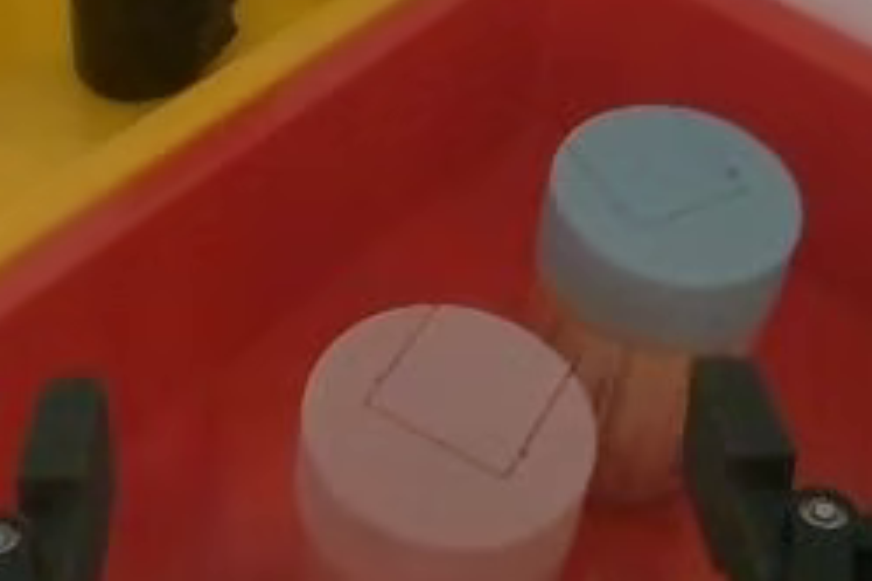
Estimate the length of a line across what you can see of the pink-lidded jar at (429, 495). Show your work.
True size: about 4.3 cm
Edges: (295, 495), (586, 495)
Size in the image = 586 - 295 = 291 px
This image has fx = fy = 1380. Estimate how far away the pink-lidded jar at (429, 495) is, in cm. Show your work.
Distance = focal length * true size / size in the image = 1380 * 4.3 / 291 = 20.4 cm
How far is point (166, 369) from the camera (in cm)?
28.9
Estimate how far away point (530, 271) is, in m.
0.331
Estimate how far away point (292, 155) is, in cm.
28.9
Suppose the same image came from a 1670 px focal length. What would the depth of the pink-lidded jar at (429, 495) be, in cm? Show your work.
Distance = focal length * true size / size in the image = 1670 * 4.3 / 291 = 24.7 cm
